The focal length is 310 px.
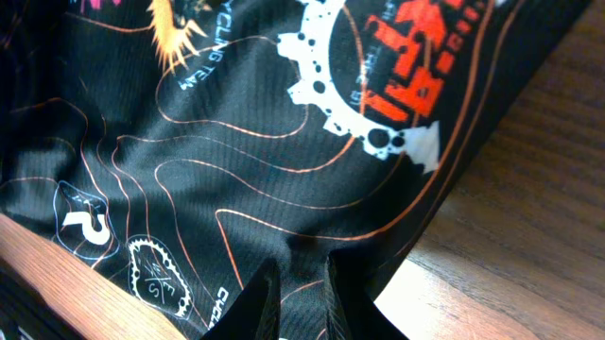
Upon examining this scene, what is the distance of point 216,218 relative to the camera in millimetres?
109

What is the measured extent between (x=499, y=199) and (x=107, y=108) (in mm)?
140

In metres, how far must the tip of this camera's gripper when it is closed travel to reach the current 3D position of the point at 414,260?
0.037

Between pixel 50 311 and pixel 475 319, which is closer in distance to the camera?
pixel 475 319

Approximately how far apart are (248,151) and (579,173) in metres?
0.082

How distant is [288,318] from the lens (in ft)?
0.339

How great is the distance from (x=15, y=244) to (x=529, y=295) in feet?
1.089

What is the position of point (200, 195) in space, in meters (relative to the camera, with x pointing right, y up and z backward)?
(-0.035, -0.010, -0.109)

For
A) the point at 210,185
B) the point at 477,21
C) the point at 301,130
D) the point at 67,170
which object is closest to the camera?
the point at 477,21

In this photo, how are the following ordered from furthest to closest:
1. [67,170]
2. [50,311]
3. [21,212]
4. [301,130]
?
[50,311] > [21,212] > [67,170] > [301,130]

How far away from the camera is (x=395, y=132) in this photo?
0.217 feet

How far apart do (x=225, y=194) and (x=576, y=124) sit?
0.095 metres

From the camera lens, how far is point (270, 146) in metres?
0.085

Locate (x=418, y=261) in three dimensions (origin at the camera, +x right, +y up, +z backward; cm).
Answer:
(3.7, -2.9, -9.5)

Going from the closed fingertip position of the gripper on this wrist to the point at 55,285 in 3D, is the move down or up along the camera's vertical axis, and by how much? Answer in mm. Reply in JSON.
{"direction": "down", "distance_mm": 56}

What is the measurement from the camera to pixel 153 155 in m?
0.114

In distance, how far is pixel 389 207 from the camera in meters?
0.075

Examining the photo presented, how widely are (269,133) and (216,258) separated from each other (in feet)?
0.188

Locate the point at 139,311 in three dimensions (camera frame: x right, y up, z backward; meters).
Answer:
(-0.099, -0.088, -0.187)

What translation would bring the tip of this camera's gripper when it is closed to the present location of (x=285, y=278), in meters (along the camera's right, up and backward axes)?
(-0.005, 0.000, -0.004)

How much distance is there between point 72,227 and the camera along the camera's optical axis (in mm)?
164

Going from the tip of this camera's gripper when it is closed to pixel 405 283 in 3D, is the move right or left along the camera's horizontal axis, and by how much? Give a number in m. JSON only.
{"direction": "right", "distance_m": 0.035}

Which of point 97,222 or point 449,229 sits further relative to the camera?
point 97,222

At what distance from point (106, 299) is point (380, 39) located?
23.2 centimetres

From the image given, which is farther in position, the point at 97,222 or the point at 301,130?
the point at 97,222

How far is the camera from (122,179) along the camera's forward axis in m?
0.129

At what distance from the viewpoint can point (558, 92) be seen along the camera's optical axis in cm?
6.7
